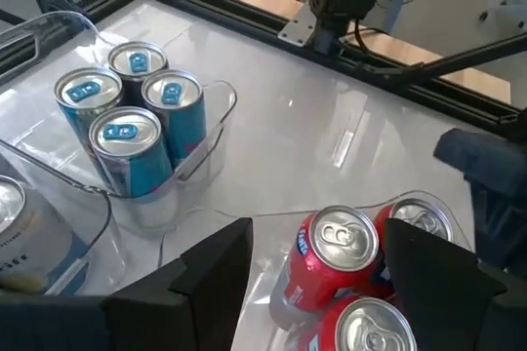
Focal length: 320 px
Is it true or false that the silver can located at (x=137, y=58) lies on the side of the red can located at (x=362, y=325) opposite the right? true
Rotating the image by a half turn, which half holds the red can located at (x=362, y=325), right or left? left
